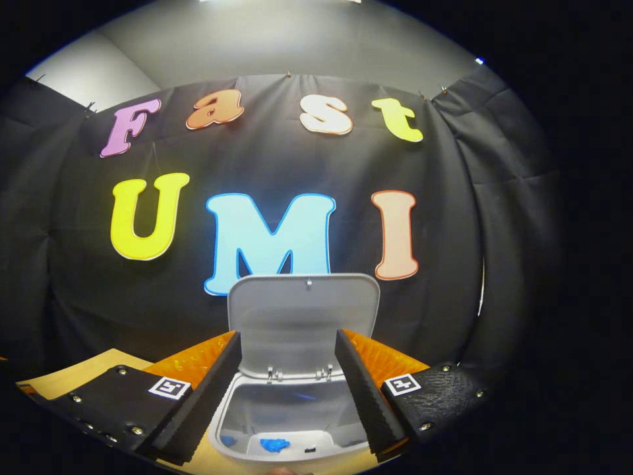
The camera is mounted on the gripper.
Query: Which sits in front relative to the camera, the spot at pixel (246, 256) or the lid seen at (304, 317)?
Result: The lid seen at (304, 317).
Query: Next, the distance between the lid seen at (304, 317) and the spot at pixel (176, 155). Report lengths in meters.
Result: Approx. 0.630 meters.
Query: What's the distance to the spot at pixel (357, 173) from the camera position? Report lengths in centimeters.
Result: Approx. 58.8 centimeters.
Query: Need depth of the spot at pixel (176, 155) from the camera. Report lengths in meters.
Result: Approx. 0.495 meters.
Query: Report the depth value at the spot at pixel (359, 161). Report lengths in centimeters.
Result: Approx. 59.6 centimeters.
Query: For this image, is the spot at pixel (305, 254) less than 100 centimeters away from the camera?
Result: Yep.
